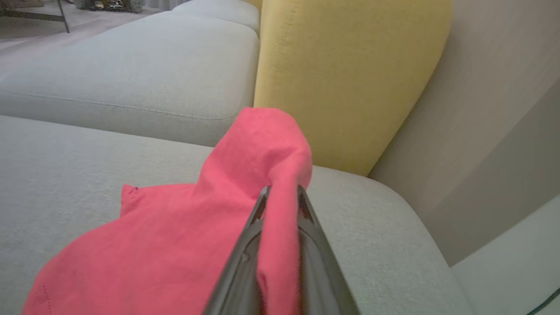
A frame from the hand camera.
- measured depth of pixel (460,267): 0.364 m
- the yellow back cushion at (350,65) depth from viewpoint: 0.351 m
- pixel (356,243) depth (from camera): 0.263 m
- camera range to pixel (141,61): 0.536 m
